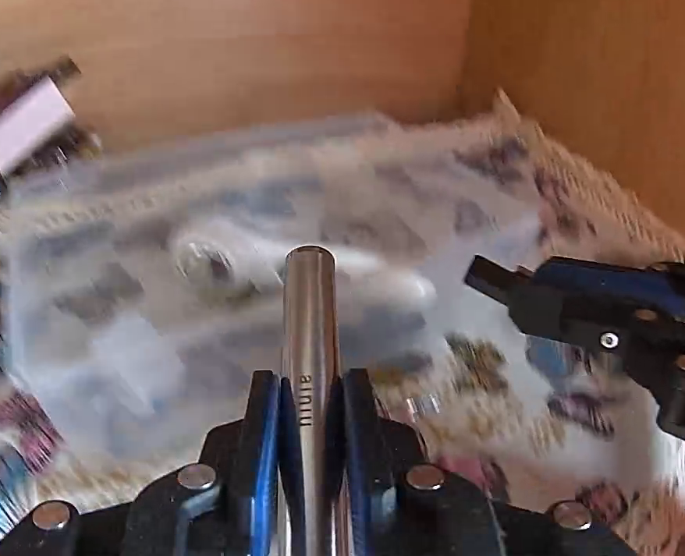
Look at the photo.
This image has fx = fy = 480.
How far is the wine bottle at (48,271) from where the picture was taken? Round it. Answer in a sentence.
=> I don't see the wine bottle anywhere in the frame.
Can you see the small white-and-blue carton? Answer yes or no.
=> no
Point to a slim tube, then give the depth in centimetres.
=> (310,384), 12 cm
